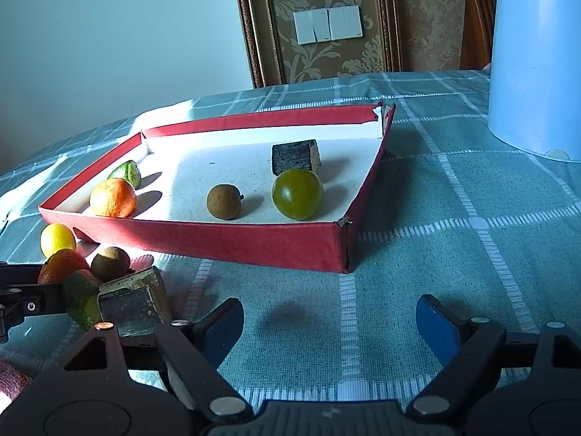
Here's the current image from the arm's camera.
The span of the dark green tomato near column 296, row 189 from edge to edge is 3.4 cm.
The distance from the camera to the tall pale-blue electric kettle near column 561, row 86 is 24.4 cm.
